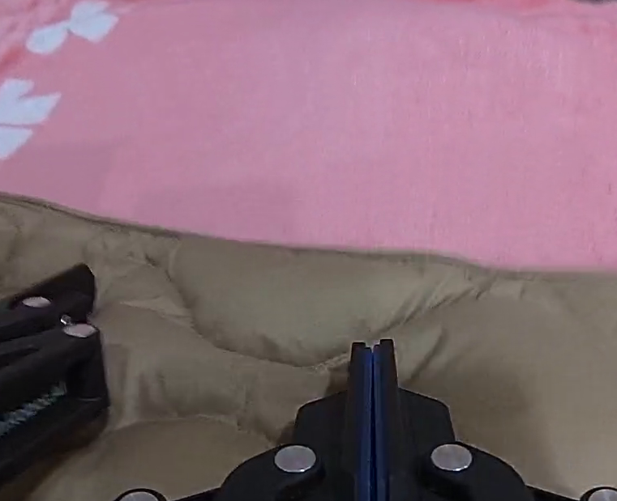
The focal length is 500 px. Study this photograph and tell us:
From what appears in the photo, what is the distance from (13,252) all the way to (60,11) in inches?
15.77

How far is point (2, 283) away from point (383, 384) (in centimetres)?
15.2

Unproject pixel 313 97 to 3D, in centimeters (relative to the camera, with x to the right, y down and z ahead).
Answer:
(0.2, -10.3, 32.8)

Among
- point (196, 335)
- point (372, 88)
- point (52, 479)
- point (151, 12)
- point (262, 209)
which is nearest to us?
point (52, 479)

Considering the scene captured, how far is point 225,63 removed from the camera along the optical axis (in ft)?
1.191

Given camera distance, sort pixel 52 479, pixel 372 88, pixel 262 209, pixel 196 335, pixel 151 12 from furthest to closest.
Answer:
pixel 151 12
pixel 372 88
pixel 262 209
pixel 196 335
pixel 52 479

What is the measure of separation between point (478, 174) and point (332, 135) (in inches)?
3.65

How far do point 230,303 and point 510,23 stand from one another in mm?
335

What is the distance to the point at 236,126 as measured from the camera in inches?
12.68

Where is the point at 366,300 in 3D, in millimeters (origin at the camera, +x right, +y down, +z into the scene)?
(15, 13, 131)

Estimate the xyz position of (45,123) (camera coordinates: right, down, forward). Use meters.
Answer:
(-0.212, -0.098, 0.353)

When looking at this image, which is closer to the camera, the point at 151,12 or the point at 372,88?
the point at 372,88

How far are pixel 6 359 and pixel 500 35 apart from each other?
0.371m

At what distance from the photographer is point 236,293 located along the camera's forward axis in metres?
0.141

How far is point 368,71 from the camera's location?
334mm

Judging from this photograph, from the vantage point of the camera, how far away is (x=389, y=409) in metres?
0.088

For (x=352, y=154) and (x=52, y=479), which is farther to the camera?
(x=352, y=154)

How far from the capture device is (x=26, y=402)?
0.277 feet

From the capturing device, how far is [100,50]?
1.302 feet

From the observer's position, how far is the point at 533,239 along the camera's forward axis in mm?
239

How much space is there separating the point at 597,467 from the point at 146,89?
37.1 cm

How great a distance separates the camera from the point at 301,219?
0.271 meters
